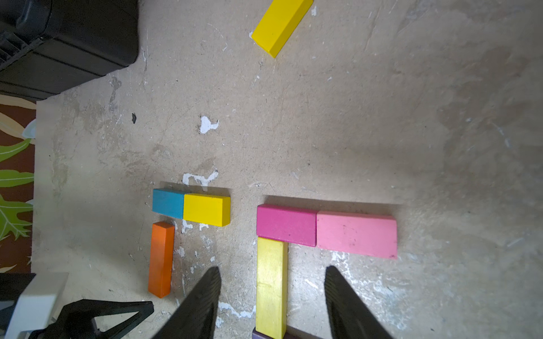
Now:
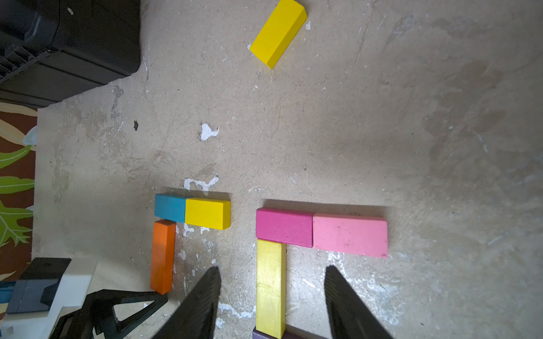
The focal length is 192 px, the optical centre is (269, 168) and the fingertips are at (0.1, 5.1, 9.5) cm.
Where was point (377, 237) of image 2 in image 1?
[385, 237]
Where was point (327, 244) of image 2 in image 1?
[331, 243]
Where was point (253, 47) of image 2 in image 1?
[255, 34]
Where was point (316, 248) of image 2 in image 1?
[320, 248]
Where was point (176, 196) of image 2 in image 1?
[175, 191]
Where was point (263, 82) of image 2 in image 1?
[265, 72]
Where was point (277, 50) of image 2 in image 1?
[280, 37]
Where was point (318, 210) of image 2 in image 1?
[322, 207]
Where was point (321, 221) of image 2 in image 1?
[326, 219]
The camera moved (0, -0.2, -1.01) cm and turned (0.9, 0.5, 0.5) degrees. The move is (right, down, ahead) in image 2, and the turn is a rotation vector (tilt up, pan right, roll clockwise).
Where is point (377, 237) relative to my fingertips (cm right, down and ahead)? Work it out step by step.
Match in image 1: (385, 237)
Lens distortion: small
Corrected for the turn = (385, 237) rotated by (-0.9, -0.5, -0.5) degrees = (384, 239)
Disparity in x = 384 - 377 = 7 px, too small to triangulate
Depth by eye ~ 15.7 cm
Right of the camera ~ 8.8 cm
Down from the camera ~ 5.3 cm
Offset = (right, down, depth) - fingertips = (8.8, 5.3, 15.7) - (0.1, 5.1, 9.5) = (8.7, 0.2, 6.2) cm
Between the fingers? no
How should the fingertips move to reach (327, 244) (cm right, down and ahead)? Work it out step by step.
Match in image 1: (331, 243)
Lens distortion: small
Corrected for the turn = (331, 243) rotated by (-0.9, -0.5, -0.5) degrees = (330, 246)
Disparity in x = 330 - 327 = 3 px, too small to triangulate
Depth by eye ~ 17.3 cm
Right of the camera ~ 5.2 cm
Down from the camera ~ 6.4 cm
Offset = (right, down, depth) - fingertips = (5.2, 6.4, 17.3) - (0.1, 5.1, 9.5) = (5.1, 1.3, 7.8) cm
Between the fingers? no
